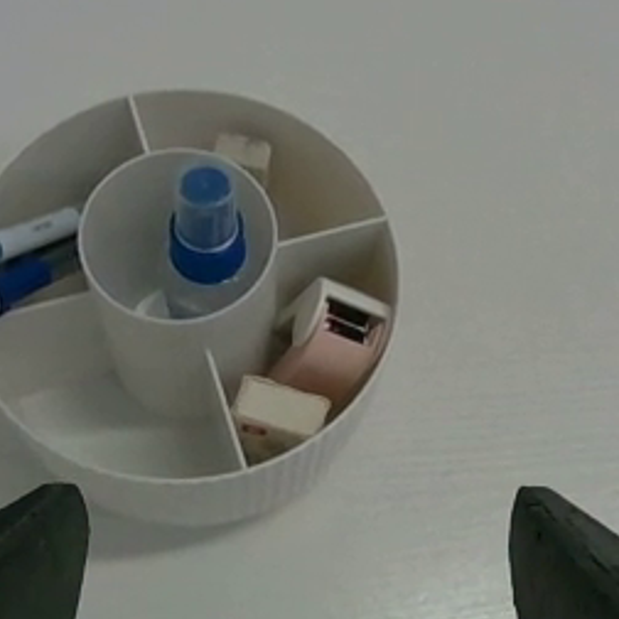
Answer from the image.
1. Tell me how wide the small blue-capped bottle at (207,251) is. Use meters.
0.022 meters
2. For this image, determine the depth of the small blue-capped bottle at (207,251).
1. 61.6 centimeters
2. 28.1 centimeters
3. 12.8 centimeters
2
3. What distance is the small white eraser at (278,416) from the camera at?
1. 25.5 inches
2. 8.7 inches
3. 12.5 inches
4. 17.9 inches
3
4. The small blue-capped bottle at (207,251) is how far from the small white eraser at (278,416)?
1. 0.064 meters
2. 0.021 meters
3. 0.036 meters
1
